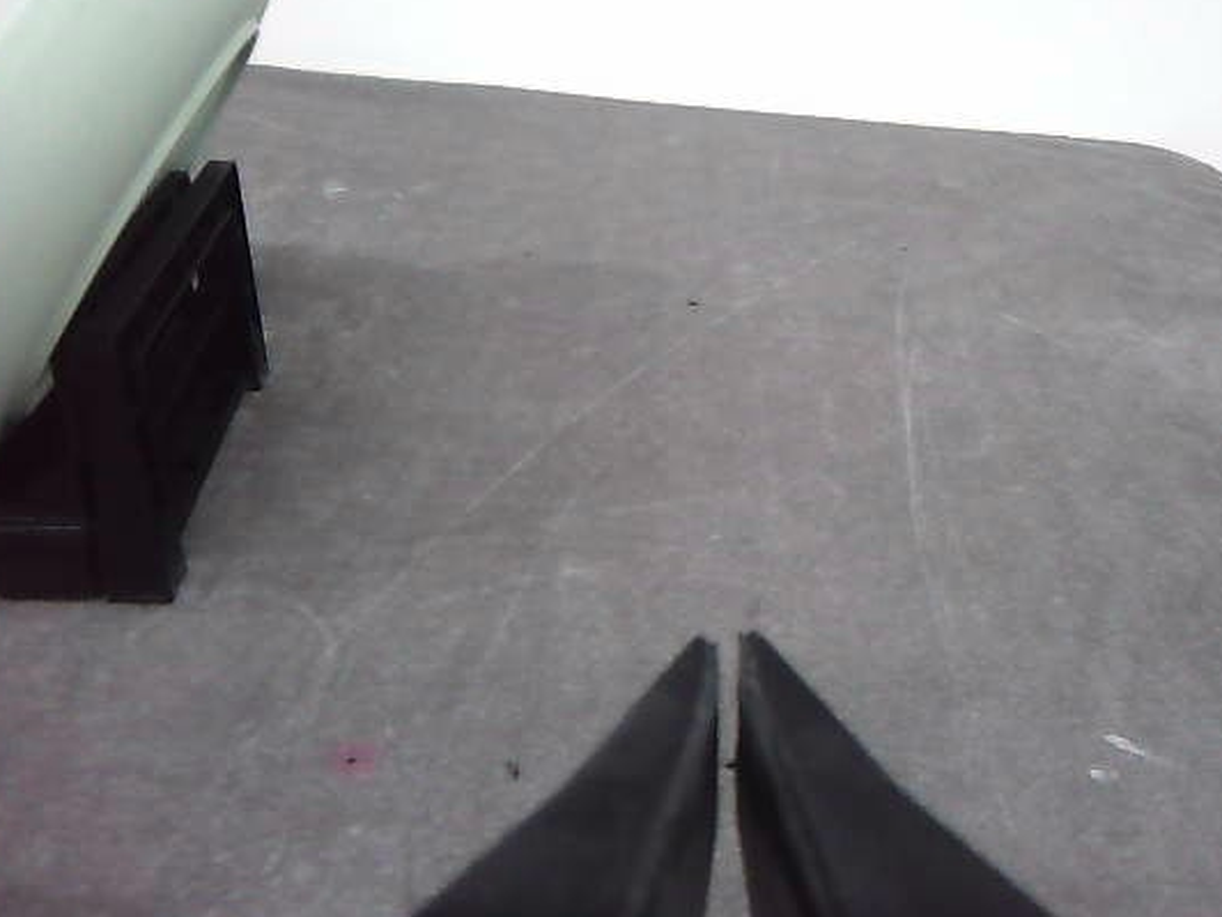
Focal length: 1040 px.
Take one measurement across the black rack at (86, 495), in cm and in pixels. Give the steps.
True size ≈ 13.8 cm
Opposite edges: (48, 596), (226, 162)
Size in the image = √((226 - 48)² + (596 - 162)²) = 469 px
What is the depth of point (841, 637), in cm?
29.6
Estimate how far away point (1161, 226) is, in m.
0.610
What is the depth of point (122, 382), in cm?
24.4
